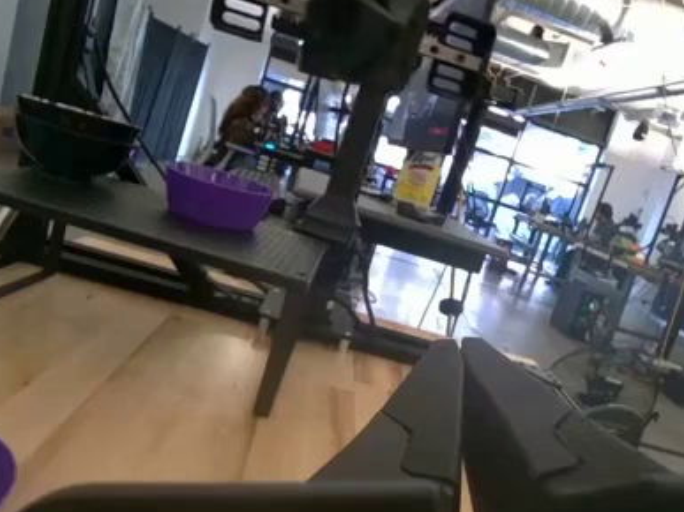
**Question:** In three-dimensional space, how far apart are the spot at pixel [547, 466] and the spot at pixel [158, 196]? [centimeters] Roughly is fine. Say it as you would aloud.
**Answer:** sixty-six centimetres

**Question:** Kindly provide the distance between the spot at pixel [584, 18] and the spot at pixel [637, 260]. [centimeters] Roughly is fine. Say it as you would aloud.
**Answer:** one hundred sixty-eight centimetres

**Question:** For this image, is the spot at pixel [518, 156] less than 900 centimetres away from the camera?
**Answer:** yes

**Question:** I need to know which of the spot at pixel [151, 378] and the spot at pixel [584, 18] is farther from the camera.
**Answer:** the spot at pixel [584, 18]

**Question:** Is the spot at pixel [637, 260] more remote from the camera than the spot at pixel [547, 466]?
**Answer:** yes

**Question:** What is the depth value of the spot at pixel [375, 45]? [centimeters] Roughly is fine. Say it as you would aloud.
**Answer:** thirty-three centimetres

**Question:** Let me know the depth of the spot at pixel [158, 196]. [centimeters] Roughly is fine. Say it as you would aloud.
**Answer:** sixty-seven centimetres

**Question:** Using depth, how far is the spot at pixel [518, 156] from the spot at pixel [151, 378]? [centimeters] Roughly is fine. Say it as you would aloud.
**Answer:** four hundred twenty-eight centimetres

